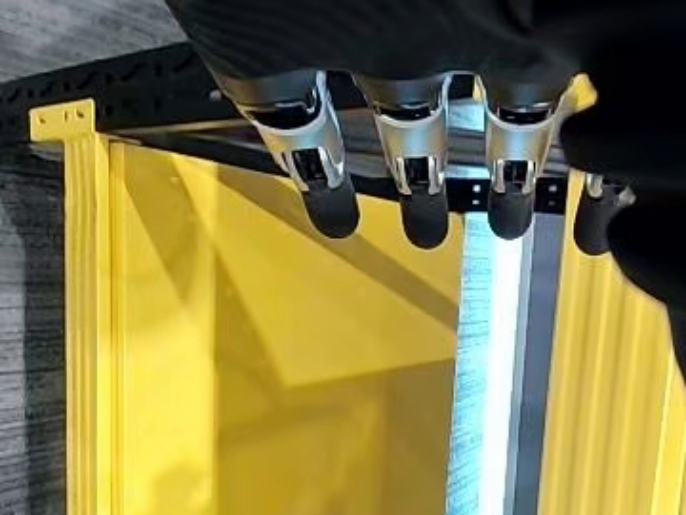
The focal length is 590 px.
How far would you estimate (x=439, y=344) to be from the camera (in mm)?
693

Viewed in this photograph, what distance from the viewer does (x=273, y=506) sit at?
20.46 inches

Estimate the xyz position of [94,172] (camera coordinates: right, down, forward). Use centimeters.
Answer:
(-14.7, -4.8, 41.5)

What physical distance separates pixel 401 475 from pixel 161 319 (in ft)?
1.131

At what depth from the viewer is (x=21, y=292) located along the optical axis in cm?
56.5

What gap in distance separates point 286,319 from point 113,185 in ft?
0.549

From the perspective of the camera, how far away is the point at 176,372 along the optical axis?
0.453 meters

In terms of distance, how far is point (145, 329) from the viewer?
43.5 centimetres

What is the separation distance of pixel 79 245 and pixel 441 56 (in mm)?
384

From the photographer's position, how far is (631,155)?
0.059 m

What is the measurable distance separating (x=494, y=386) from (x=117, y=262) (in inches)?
28.76

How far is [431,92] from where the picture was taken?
12.8 cm

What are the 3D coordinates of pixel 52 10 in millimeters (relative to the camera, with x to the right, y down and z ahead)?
(-230, -195, 589)

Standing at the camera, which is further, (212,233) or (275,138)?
(212,233)

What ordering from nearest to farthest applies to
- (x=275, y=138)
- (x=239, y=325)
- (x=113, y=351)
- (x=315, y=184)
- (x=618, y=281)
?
(x=275, y=138), (x=315, y=184), (x=618, y=281), (x=113, y=351), (x=239, y=325)

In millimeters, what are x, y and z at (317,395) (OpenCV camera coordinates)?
(-24, 127, 552)

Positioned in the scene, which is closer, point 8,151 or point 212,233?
point 212,233

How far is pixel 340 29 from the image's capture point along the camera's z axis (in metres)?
0.086

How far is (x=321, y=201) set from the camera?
0.160 metres

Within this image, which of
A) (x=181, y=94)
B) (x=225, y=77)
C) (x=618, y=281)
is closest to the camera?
(x=225, y=77)

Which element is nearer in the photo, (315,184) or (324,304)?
(315,184)

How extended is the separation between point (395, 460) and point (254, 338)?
24.7cm

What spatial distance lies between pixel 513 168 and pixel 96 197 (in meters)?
0.325
